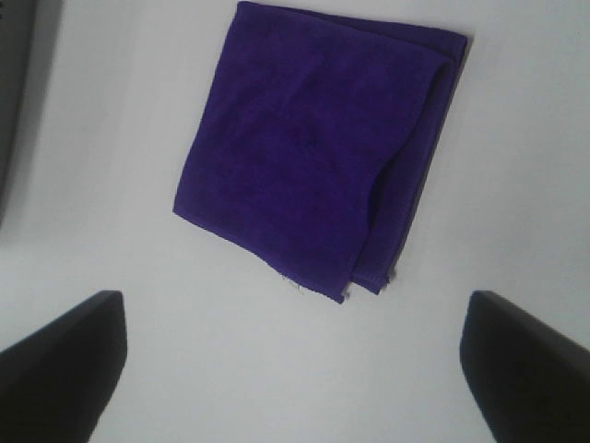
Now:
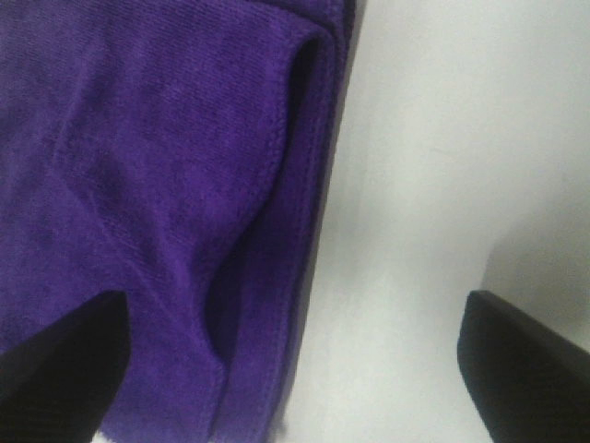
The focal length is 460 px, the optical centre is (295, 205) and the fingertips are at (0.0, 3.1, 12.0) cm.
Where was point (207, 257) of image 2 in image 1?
[372, 168]
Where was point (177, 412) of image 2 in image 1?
[335, 256]
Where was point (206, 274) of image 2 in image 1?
[369, 178]
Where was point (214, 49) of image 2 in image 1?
[387, 64]
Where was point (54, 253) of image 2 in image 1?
[264, 169]
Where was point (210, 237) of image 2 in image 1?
[374, 158]
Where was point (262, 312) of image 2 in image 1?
[394, 203]
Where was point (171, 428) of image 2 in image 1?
[331, 265]
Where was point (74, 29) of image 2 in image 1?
[302, 47]
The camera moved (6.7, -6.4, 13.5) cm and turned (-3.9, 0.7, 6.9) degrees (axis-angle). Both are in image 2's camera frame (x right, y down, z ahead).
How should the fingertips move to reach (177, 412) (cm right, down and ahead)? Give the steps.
In image 1: (335, 256)
Lens distortion: small
With the camera's turn undone = (335, 256) rotated by (3.9, -0.7, -6.9) degrees = (333, 220)
Disparity in y = 220 - 412 = -192 px
Pixels from centre = 220 - 205 = 15 px
Depth = (focal length × move down - pixels from centre × move ahead) / disparity = (460 × (-6.4) - 15 × 13.5) / (-192) = (-2944 - 202.5) / (-192) = -3146.5 / (-192) = 16.4 cm
Right of the camera = (x - centre x) × depth / focal length = (177 - 295) × 16.4 / 460 = -4.2 cm
Down from the camera = (y - centre y) × depth / focal length = (412 - 205) × 16.4 / 460 = 7.4 cm
From the fingertips = (right, down, depth) - fingertips = (-4.2, 7.4, 16.4) - (0.0, 3.1, 12.0) = (-4.2, 4.3, 4.4) cm
Between the fingers? no
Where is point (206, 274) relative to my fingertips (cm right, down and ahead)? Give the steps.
In image 1: (369, 178)
Lens distortion: small
With the camera's turn undone = (369, 178) rotated by (3.9, -0.7, -6.9) degrees = (358, 138)
Disparity in x = 358 - 206 = 152 px
Pixels from centre = 358 - 295 = 63 px
Depth = (focal length × move right - pixels from centre × move ahead) / disparity = (460 × 6.7 - 63 × 13.5) / 152 = (3082 - 850.5) / 152 = 2231.5 / 152 = 14.7 cm
Right of the camera = (x - centre x) × depth / focal length = (206 - 295) × 14.7 / 460 = -2.8 cm
Down from the camera = (y - centre y) × depth / focal length = (274 - 205) × 14.7 / 460 = 2.2 cm
From the fingertips = (right, down, depth) - fingertips = (-2.8, 2.2, 14.7) - (0.0, 3.1, 12.0) = (-2.8, -0.9, 2.7) cm
Between the fingers? no
